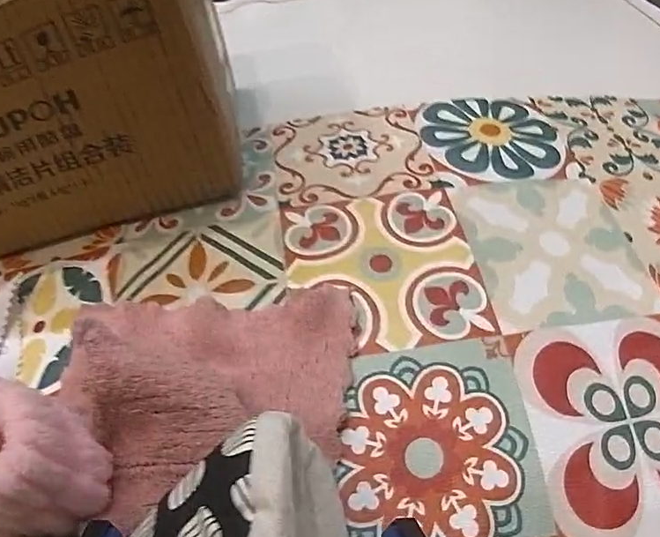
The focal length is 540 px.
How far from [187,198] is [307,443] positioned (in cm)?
17.7

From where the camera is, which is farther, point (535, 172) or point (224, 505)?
point (535, 172)

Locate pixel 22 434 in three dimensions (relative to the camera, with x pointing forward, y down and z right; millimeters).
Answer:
(151, 51, -101)

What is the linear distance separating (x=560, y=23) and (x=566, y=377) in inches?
15.50

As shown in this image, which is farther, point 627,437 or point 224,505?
point 627,437

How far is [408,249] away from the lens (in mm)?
267

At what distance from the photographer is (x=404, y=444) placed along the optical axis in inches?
7.86

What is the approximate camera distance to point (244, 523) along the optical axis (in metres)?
0.129

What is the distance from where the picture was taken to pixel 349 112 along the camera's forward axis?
358 millimetres

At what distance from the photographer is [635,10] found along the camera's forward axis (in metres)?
0.492

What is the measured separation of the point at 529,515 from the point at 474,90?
0.290 meters

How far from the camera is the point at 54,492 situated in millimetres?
155

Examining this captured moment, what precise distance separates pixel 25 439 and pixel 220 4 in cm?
51.3

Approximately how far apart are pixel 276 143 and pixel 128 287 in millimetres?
134

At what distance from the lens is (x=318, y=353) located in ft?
0.745

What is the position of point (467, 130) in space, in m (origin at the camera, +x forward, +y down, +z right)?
(0.333, -0.090, 0.088)

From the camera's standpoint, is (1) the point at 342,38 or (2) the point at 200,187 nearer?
(2) the point at 200,187

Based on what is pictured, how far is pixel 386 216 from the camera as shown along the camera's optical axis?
285mm

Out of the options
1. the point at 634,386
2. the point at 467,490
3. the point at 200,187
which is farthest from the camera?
the point at 200,187

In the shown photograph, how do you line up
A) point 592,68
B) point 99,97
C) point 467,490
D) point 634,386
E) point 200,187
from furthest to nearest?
point 592,68, point 200,187, point 99,97, point 634,386, point 467,490

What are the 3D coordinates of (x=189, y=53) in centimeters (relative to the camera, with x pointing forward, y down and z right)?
(23.6, -10.4, -6.1)

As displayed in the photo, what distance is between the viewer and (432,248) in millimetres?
266

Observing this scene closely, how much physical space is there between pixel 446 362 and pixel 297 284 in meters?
0.080
